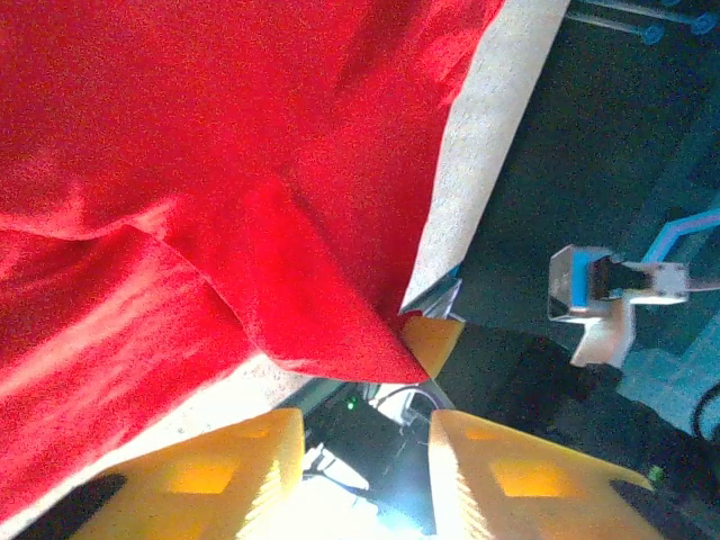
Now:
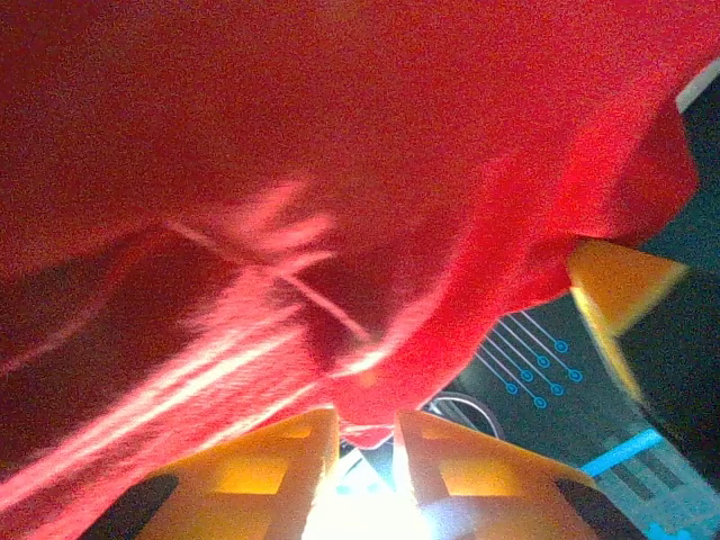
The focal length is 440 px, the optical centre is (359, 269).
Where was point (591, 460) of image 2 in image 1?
hidden
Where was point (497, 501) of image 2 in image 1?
on the gripper
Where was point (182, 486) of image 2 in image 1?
on the gripper
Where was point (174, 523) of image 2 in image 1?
on the gripper
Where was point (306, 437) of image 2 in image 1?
on the gripper
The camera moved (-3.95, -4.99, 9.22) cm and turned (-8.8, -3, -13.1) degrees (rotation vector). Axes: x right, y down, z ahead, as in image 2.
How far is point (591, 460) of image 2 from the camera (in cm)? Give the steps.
Match in image 1: hidden, so can't triangulate
Depth by eye ≈ 58.2 cm
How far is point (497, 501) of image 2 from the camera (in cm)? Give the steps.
Match in image 1: it moves with the camera, so can't triangulate
Depth by eye ≈ 5.7 cm
